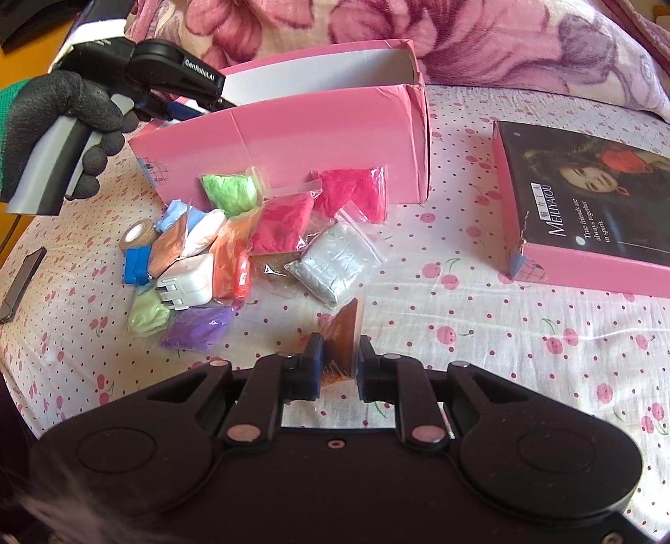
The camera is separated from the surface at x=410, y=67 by thirty-two centimetres.
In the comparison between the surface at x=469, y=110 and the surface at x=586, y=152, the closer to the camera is the surface at x=586, y=152.
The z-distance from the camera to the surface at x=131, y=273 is twenty-three centimetres.
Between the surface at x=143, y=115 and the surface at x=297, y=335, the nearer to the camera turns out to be the surface at x=297, y=335.
